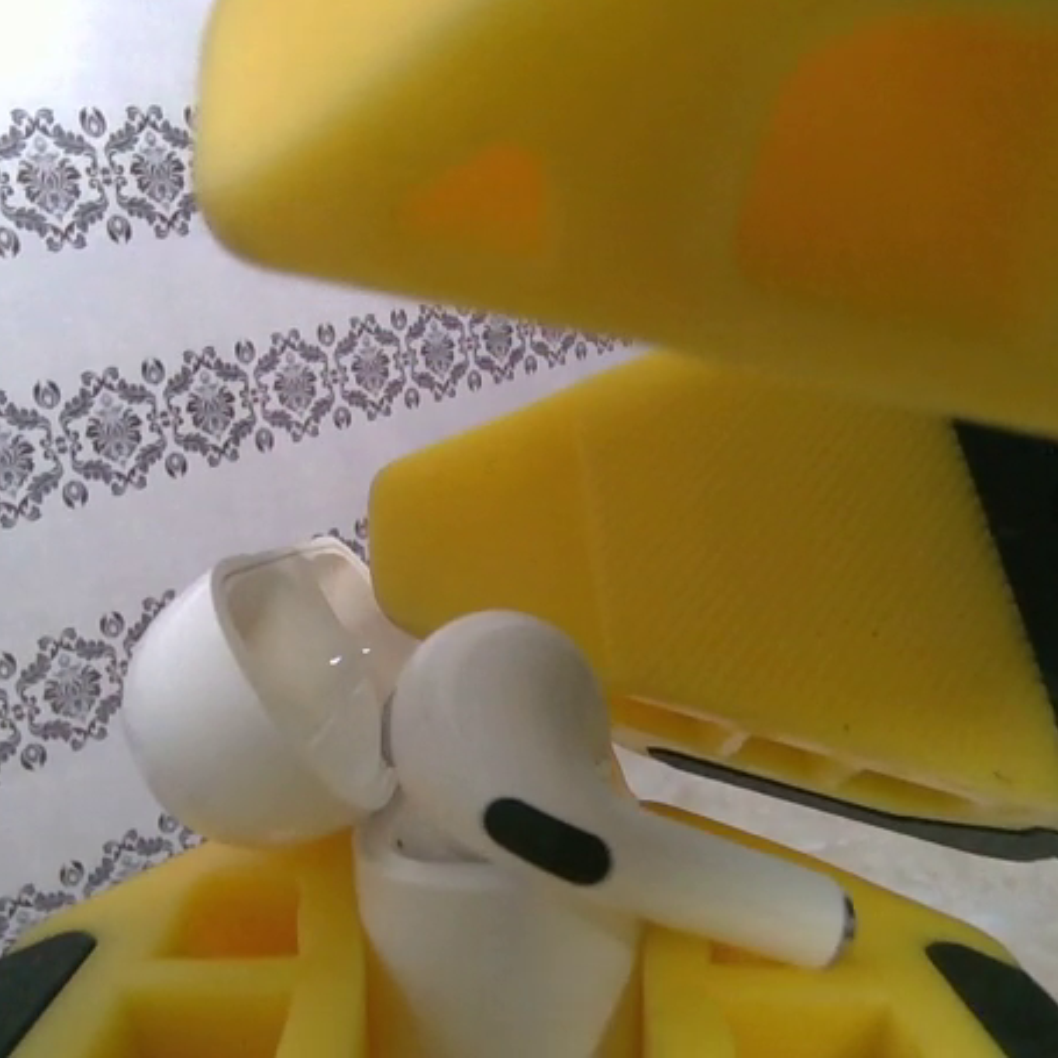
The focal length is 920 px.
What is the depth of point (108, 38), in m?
0.486
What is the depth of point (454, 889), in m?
0.060
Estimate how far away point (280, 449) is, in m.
0.584
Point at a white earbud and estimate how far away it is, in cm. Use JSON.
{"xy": [501, 733], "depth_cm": 6.1}
